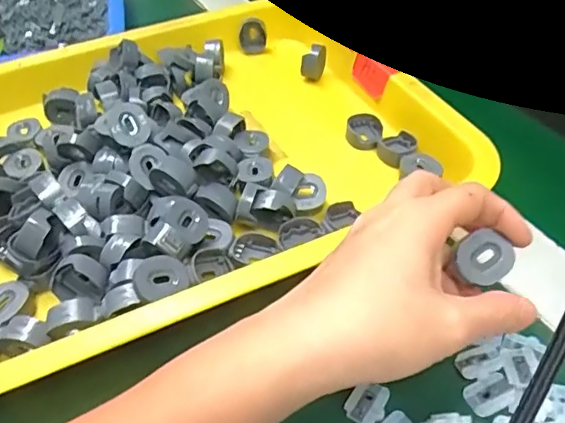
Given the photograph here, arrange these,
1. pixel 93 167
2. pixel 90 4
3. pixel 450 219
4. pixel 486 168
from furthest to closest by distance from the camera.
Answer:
pixel 90 4
pixel 93 167
pixel 486 168
pixel 450 219

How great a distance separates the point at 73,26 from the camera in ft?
1.717

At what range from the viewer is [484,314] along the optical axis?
221mm

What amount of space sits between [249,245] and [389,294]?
0.417ft

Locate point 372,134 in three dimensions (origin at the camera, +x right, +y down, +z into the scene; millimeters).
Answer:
(65, -57, 393)

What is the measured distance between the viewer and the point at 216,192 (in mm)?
332

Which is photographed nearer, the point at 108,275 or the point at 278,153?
the point at 108,275

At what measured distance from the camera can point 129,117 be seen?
0.340 m

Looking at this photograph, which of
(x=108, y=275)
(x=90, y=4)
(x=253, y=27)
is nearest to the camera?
(x=108, y=275)

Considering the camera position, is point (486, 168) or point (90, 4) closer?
point (486, 168)

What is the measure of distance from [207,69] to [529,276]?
280 millimetres

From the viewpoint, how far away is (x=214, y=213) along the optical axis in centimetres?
33.1

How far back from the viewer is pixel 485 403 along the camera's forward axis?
0.824ft

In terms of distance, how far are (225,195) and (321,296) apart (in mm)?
138

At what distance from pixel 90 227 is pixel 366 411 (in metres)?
0.184

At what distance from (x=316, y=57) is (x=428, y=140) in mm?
127

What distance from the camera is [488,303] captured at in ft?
0.736

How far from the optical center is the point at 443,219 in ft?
0.747

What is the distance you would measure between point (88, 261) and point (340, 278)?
14.9 centimetres

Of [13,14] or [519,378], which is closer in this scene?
[519,378]

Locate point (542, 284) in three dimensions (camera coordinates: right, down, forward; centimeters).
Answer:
(14.4, 4.0, 29.9)

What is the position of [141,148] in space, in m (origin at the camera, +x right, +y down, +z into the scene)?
(-0.089, -0.040, 0.339)

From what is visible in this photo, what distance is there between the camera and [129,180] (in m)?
0.326
